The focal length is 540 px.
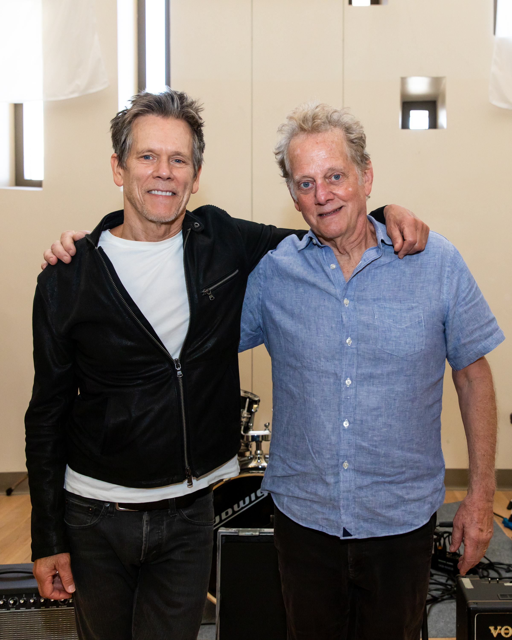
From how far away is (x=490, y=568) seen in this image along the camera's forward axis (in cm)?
281

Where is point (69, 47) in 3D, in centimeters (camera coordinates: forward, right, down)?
(360, -124, -181)

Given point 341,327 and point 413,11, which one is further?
point 413,11

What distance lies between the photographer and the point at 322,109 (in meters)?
1.41

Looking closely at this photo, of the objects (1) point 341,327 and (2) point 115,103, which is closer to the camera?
(1) point 341,327

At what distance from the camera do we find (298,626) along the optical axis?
1.39 m

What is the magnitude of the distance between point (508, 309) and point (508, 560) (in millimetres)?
1667

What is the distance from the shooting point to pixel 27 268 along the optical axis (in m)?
3.84

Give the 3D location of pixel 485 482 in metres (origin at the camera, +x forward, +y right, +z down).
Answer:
(1.35, 0.57, 0.40)

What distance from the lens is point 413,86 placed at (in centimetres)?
382

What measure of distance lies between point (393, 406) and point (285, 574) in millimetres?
531

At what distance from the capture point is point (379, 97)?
12.3 feet

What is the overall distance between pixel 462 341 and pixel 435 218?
267 cm

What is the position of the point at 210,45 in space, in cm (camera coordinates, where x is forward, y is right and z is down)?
(376, -32, -190)

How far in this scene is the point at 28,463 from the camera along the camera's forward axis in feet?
4.47

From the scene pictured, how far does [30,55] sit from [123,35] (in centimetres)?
66

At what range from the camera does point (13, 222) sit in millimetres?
3816

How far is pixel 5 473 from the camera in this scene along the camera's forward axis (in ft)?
12.8

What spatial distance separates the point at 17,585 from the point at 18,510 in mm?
1963

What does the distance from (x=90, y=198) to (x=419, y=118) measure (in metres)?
2.43

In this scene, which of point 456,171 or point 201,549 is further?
point 456,171
